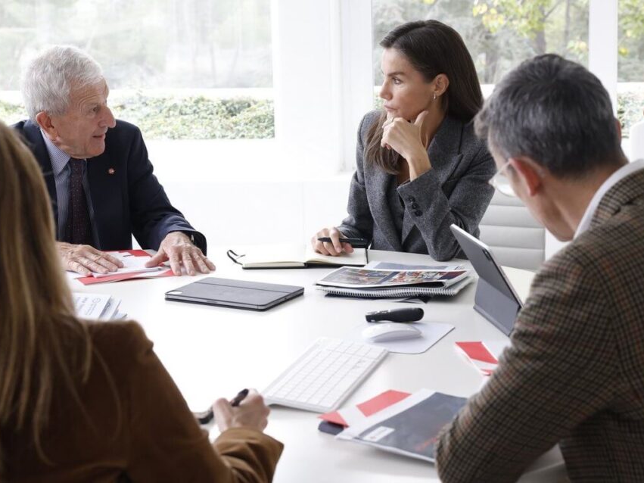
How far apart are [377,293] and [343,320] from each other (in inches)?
7.6

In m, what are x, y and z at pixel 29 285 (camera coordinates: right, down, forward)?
(-0.34, 0.05, 1.02)

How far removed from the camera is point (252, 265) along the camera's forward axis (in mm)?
2644

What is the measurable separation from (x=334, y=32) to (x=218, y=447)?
3.12 meters

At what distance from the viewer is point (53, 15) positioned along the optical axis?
14.4ft

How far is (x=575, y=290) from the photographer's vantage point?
111 centimetres

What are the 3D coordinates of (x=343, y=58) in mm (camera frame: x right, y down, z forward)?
(108, -899, 4253)

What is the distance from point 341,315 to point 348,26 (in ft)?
7.90

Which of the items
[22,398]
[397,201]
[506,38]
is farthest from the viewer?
[506,38]

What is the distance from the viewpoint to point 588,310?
3.61 ft

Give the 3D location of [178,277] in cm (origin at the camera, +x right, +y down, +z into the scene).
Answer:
(-43, 11, 258)

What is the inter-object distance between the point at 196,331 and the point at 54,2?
2.91 m

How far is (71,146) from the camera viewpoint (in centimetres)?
292

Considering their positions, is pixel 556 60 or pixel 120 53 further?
pixel 120 53

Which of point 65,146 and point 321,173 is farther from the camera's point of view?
point 321,173

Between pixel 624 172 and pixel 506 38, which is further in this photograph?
pixel 506 38

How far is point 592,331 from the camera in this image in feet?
3.61

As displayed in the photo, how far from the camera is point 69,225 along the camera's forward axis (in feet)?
9.74

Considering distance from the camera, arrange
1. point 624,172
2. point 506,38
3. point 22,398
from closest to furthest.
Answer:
1. point 22,398
2. point 624,172
3. point 506,38

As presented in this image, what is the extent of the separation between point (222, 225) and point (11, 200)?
10.4 feet

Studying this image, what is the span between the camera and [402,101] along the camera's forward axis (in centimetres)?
289

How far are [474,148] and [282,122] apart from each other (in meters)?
1.58

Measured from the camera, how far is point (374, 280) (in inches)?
92.6
